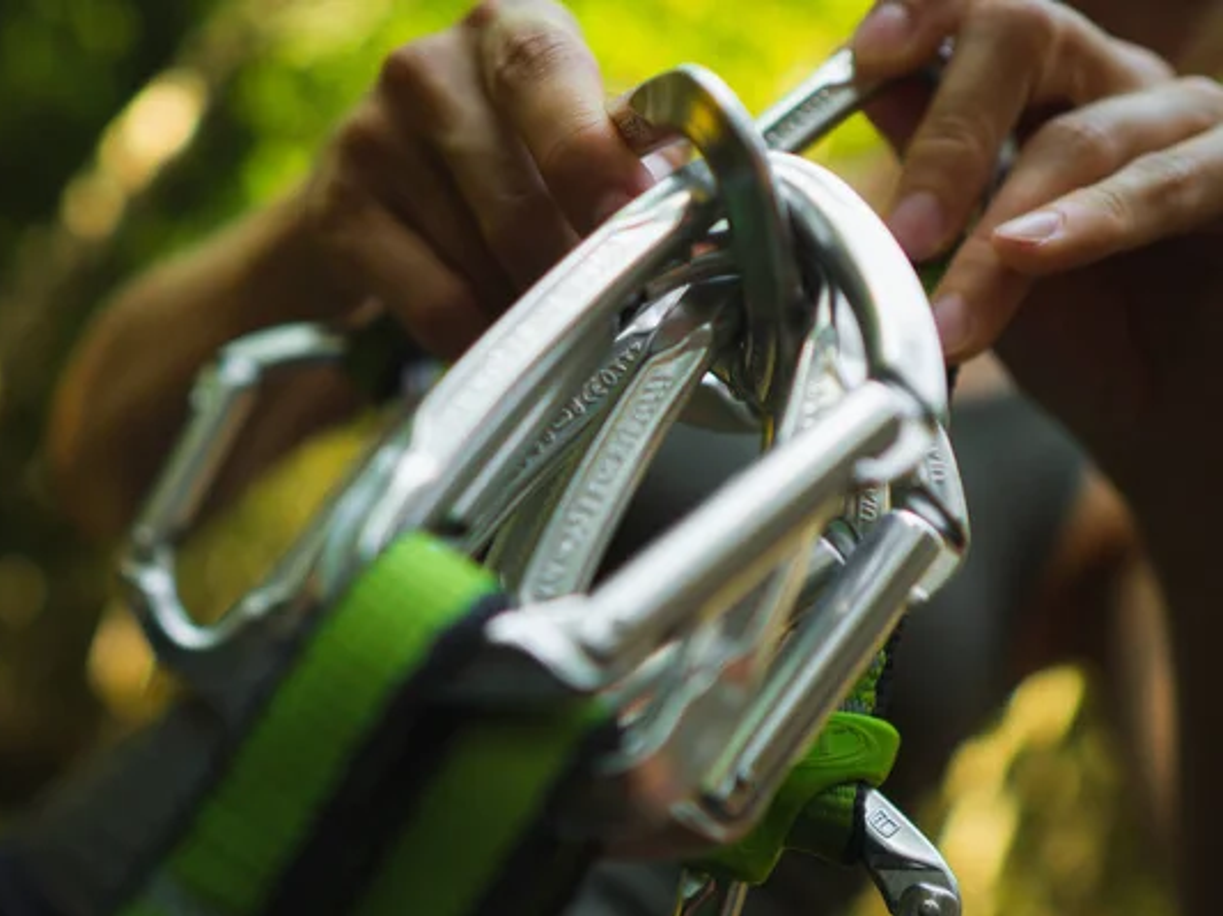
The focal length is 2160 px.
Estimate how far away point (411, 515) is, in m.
0.262
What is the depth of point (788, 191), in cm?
29.4
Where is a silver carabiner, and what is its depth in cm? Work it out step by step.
Location: (193, 490)
Edges: (161, 660), (262, 334)
Span in pixels = sqrt((262 - 161)^2 + (660 - 334)^2) = 341 px
Real span ≈ 6.5 cm
Depth = focal length * real span / span in pixels = 2160 * 6.5 / 341 = 41.2 cm
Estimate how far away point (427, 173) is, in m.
0.379
